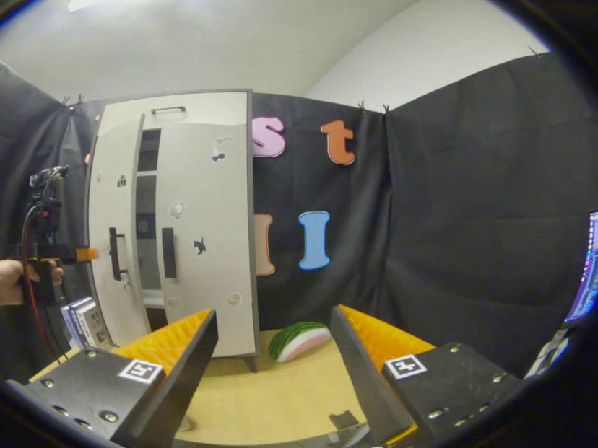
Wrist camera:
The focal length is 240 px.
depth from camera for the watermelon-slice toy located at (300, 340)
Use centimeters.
80.1
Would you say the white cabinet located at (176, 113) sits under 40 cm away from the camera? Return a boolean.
False
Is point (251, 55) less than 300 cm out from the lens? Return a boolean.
True
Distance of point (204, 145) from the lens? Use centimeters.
59.8
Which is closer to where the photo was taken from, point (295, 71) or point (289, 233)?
point (289, 233)
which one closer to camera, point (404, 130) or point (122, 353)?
point (122, 353)
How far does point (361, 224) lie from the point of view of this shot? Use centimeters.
113.8
